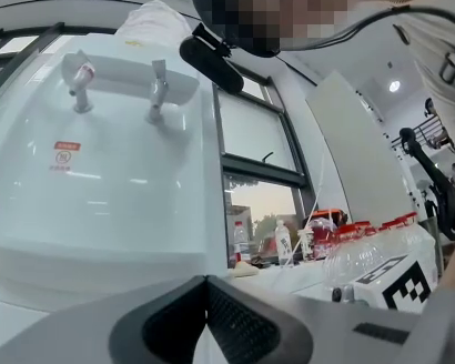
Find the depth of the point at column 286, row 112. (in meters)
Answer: 1.774 m
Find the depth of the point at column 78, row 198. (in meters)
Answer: 0.136 m
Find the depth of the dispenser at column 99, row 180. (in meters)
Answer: 0.157 m
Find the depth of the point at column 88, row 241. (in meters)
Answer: 0.126 m
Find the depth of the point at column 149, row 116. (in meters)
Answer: 0.228 m
